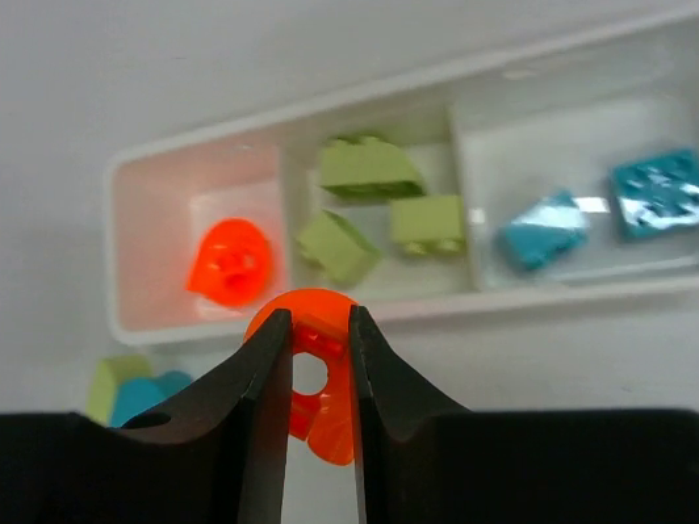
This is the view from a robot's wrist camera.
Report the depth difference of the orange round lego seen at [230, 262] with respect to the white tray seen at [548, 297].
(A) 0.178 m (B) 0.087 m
B

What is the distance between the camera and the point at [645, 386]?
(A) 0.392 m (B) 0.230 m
B

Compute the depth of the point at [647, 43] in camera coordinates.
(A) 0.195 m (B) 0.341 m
A

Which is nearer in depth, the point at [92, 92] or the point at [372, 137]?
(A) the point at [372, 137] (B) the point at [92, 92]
A

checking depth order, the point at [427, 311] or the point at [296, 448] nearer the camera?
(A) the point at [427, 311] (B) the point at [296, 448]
A

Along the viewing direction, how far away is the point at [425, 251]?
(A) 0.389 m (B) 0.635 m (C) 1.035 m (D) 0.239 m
D

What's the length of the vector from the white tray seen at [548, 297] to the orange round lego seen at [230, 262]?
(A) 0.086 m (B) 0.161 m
B

